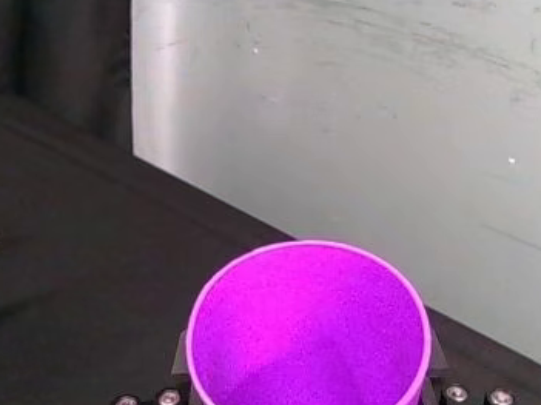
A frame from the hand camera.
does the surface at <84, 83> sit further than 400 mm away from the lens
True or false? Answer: true
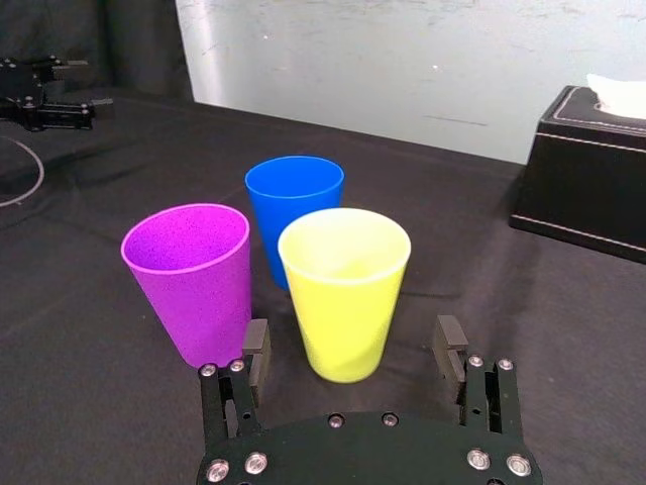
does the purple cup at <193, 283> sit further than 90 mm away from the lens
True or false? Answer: true
